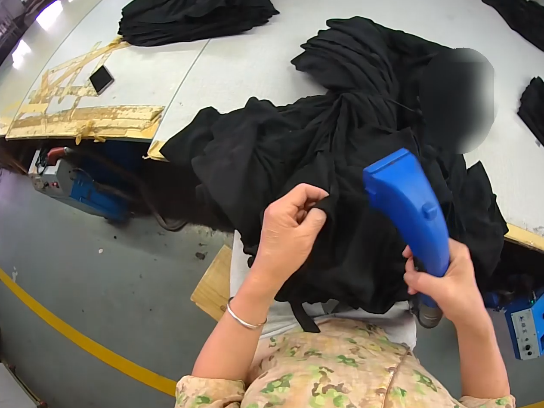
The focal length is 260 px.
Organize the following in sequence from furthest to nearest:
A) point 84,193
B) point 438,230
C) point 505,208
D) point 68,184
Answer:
point 84,193
point 68,184
point 505,208
point 438,230

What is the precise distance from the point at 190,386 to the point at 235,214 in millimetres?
263

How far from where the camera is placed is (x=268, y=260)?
291 millimetres

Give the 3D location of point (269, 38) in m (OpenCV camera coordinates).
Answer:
(-0.022, -0.503, 0.688)

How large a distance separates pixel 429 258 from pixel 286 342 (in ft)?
0.85

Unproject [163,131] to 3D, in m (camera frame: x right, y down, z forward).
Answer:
(-0.277, -0.187, 0.615)

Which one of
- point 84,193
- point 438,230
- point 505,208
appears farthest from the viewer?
point 84,193

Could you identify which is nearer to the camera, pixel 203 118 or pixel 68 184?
pixel 203 118

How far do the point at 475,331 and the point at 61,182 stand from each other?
54.63 inches

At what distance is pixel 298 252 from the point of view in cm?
28.9

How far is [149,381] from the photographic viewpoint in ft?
3.81

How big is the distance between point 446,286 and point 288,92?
54.8 centimetres

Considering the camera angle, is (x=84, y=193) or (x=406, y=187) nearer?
(x=406, y=187)

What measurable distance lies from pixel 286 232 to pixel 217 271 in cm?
40.9

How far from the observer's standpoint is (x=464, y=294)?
21.4 cm

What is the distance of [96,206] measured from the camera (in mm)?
1216

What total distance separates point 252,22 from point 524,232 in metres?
0.98

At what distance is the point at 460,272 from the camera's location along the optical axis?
0.727 ft

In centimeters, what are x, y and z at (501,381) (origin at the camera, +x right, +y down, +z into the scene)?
(32.0, 24.3, 19.6)

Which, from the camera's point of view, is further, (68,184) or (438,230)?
(68,184)

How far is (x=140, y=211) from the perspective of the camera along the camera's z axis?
1376 mm

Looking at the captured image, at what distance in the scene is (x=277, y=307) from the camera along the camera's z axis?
49.5 centimetres

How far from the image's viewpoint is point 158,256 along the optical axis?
1350mm
